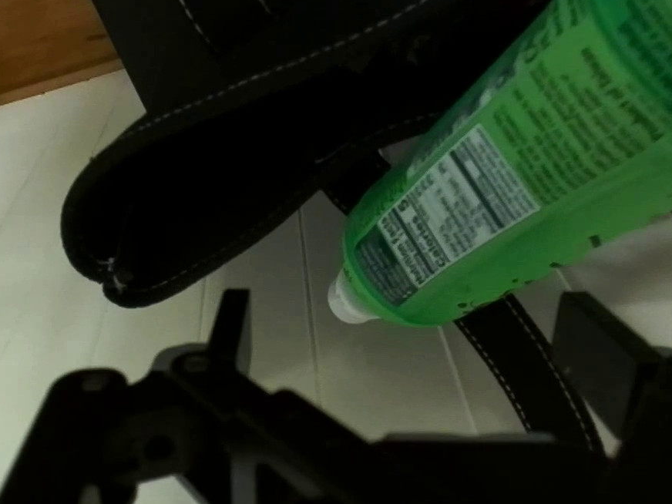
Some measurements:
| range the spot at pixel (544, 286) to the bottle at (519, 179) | 23.1 cm |
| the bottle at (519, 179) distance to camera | 16.5 cm |
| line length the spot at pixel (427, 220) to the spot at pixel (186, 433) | 11.4 cm |
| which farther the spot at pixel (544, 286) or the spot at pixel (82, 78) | the spot at pixel (82, 78) |
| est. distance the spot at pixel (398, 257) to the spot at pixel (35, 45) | 91.8 cm |
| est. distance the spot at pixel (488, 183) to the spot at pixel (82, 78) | 92.1 cm |
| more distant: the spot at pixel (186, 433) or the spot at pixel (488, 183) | the spot at pixel (488, 183) |
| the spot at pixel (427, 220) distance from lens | 19.6 cm |
